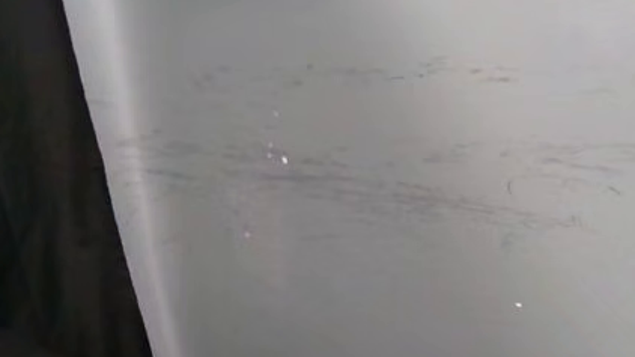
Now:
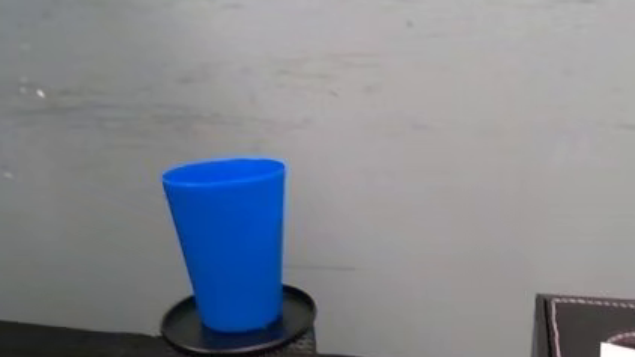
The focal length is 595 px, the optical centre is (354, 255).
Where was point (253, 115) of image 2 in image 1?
[508, 205]
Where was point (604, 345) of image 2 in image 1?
out of view
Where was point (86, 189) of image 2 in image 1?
[318, 259]
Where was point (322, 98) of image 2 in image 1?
[600, 194]
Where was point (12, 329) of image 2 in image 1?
out of view
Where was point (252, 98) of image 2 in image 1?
[509, 186]
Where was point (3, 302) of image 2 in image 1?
[232, 351]
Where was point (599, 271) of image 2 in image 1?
out of view
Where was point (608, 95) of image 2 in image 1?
out of view
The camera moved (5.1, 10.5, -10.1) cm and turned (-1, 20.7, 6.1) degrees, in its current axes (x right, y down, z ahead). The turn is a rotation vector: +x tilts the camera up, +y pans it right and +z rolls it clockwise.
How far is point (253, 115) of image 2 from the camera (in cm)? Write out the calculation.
Match in image 1: (508, 205)
Lens distortion: small
With the camera's turn undone = (508, 205) rotated by (1, -20.7, -6.1) degrees = (283, 191)
Shift in y = 191 - 115 = 76 px
Pixels from centre = 191 - 255 = -64 px
Depth = (focal length · move down - pixels from centre · move ahead) / shift = (595 · 10.5 - (-64) · (-10.1)) / 76 = (6247.5 - 646.4) / 76 = 5601.1 / 76 = 73.7 cm
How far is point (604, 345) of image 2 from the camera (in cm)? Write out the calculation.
Match in image 1: out of view, so can't triangulate
Depth by eye ≈ 28.7 cm
